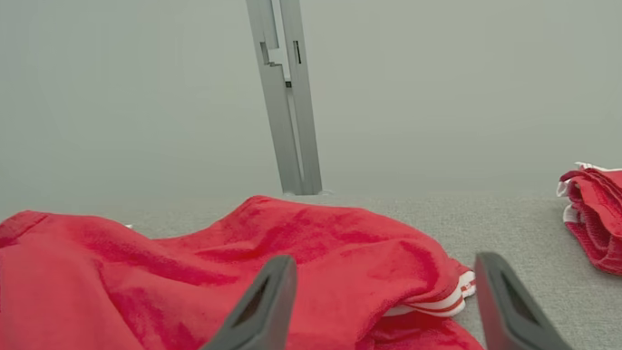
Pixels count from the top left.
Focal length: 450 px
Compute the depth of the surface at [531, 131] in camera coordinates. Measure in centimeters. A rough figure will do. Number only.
72
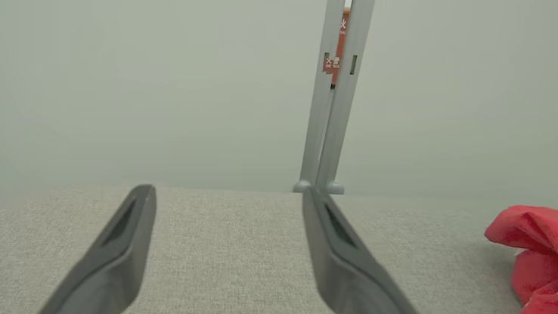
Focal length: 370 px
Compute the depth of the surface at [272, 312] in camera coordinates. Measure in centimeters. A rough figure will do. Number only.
28
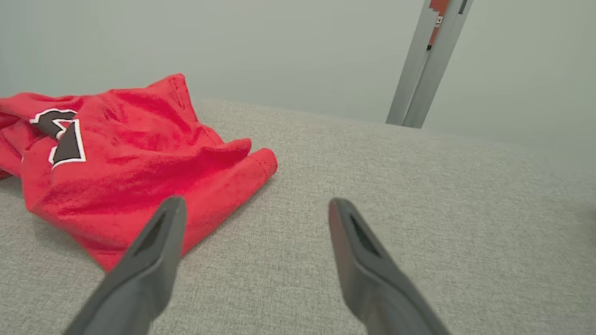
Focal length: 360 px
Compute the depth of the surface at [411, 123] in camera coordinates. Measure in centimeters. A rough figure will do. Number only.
79
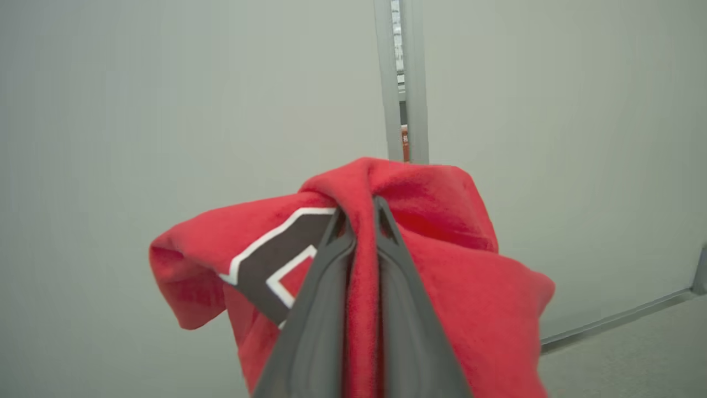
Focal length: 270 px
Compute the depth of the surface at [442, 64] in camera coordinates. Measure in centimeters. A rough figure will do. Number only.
48
